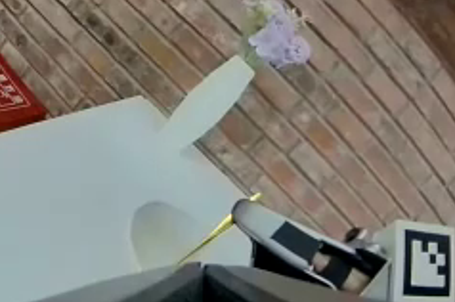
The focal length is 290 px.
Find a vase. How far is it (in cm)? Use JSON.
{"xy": [209, 100], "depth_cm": 51.7}
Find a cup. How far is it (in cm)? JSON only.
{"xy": [155, 234], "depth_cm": 21.6}
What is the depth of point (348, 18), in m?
0.568
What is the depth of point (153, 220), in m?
0.217
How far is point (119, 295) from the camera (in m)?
0.077
